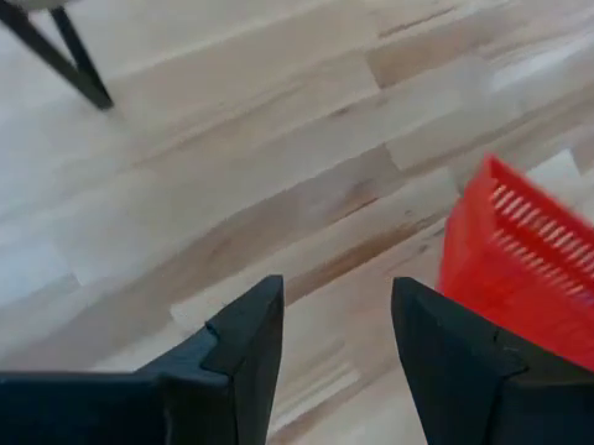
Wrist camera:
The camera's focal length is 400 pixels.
Could you figure out which of the spot at pixel (217,47) and the spot at pixel (519,41) is farther away? The spot at pixel (519,41)
Is the spot at pixel (340,32) in excess of 70 centimeters from the lens? Nope
Which one is less deep in the scene, the spot at pixel (71,276) or the spot at pixel (307,158)? The spot at pixel (71,276)
The spot at pixel (559,166) — depth? 42 centimeters
